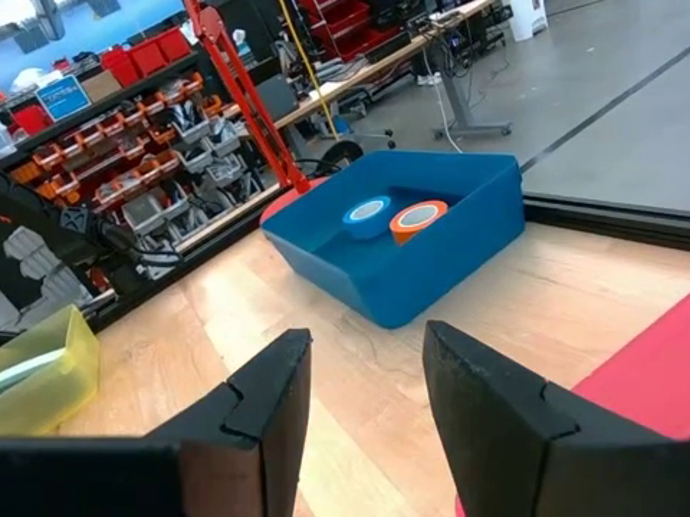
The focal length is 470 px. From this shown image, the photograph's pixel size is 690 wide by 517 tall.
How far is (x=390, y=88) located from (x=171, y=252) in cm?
560.9

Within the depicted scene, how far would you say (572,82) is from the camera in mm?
3699

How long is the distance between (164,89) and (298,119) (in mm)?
751

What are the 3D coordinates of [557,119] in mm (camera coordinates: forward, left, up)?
(3208, -1430, 938)

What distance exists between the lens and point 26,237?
2.75 meters

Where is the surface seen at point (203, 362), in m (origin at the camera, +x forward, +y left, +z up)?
(0.478, 0.150, -0.110)

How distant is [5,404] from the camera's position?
1.529 feet

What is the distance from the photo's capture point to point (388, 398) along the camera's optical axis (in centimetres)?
32.3

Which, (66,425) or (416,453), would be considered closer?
(416,453)

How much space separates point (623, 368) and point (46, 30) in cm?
521.7

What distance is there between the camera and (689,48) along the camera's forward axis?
3.31 metres

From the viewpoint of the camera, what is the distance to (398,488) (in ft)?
0.85

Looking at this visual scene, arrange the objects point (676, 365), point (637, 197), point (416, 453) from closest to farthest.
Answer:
point (676, 365), point (416, 453), point (637, 197)

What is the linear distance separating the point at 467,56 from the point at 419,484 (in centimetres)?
535.1

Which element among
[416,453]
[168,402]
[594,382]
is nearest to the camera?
[594,382]

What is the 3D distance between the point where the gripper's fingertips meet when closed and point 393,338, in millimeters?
276

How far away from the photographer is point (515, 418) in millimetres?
65

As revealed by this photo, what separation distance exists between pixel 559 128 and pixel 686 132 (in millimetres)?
762

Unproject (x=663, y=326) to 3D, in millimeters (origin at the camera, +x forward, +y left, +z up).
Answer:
(210, -140, -30)

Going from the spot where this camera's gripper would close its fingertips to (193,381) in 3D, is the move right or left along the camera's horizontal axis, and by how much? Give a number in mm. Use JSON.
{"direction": "left", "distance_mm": 157}

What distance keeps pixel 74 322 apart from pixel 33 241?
271.8 cm

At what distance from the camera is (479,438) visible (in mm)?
77

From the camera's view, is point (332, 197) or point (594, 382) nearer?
point (594, 382)

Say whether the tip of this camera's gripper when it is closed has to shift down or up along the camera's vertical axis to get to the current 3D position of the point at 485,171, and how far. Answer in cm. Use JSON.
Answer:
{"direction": "up", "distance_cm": 10.2}

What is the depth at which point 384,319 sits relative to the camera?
383 mm

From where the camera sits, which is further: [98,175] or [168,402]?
[98,175]

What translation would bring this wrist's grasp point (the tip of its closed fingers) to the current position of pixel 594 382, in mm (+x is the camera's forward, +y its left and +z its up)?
(88, -100, -32)
